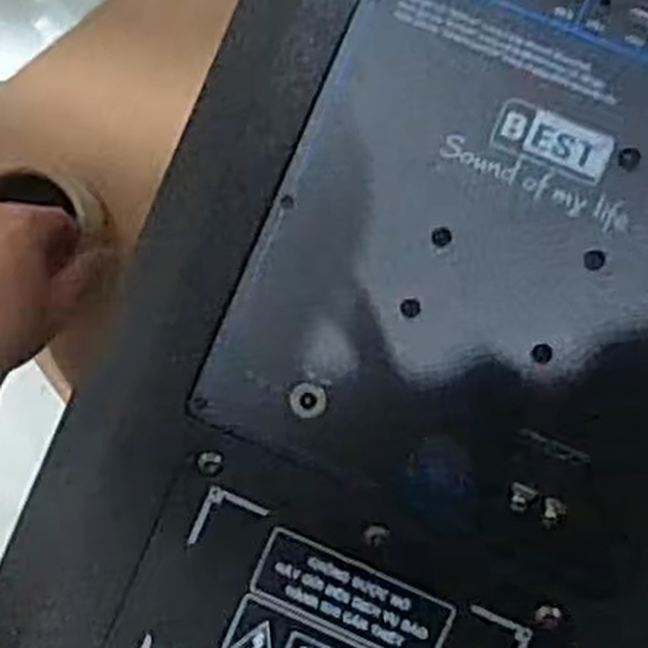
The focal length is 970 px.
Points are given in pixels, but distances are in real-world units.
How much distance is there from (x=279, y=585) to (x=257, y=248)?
116 mm

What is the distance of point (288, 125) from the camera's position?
32.9 centimetres

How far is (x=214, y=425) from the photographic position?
1.095 feet

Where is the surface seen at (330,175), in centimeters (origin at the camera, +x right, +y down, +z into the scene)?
(0.2, -5.0, 32.6)

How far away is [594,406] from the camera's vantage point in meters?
0.34

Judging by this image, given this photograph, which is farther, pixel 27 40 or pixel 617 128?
pixel 27 40

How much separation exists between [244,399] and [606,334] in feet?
0.40

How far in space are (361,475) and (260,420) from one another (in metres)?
0.04

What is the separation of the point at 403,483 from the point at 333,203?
0.319 feet

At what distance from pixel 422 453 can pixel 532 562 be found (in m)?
0.05

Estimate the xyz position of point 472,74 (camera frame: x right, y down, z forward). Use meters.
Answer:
(0.049, -0.083, 0.326)

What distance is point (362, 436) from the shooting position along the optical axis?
1.094 feet

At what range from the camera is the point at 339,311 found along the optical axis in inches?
12.96

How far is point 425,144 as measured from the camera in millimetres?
327

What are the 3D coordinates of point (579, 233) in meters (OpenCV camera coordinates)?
(0.083, -0.030, 0.331)

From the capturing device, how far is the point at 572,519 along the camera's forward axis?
33.6 cm

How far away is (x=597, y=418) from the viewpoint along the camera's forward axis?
1.102ft

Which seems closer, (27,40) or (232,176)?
(232,176)

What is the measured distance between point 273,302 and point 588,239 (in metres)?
0.11

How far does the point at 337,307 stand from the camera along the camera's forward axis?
0.33 m
